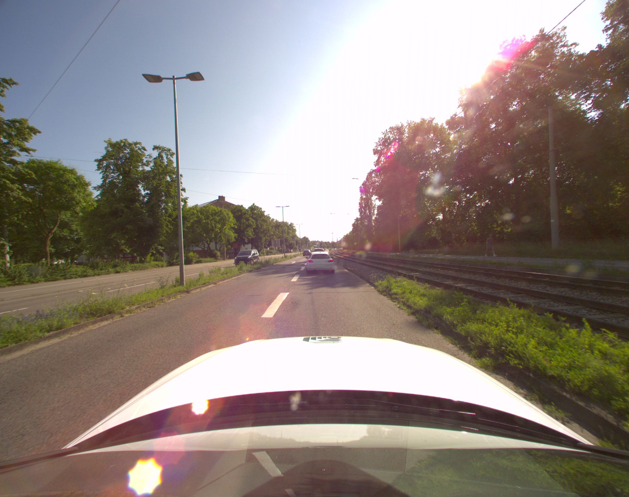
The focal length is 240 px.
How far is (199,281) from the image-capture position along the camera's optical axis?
10518mm

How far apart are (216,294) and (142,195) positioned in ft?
86.1

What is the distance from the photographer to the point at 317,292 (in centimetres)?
840

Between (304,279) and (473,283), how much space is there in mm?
7462

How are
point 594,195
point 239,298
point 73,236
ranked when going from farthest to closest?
point 73,236 → point 594,195 → point 239,298

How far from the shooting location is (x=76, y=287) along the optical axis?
41.5 feet

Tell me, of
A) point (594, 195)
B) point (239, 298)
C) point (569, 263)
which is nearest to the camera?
point (239, 298)

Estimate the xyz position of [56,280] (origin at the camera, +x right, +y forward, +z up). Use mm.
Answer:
(-17898, 16058, -2254)

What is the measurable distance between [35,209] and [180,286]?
65.0 feet

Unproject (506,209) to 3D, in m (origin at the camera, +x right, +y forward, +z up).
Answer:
(20.04, 25.16, 4.02)

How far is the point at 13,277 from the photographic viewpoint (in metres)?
13.9

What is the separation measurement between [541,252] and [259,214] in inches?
2245

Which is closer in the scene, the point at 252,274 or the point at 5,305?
the point at 5,305

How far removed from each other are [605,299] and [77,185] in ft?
83.3

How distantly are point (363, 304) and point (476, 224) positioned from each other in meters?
26.7

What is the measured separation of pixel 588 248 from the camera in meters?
13.8

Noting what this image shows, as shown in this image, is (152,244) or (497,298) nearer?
(497,298)

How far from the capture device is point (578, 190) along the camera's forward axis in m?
22.2

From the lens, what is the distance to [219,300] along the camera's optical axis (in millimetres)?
7388

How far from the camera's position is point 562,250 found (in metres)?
14.4

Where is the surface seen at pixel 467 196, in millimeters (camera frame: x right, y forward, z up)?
(16830, 26577, 5675)

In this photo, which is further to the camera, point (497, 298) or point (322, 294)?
point (322, 294)

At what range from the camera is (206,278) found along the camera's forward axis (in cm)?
1207
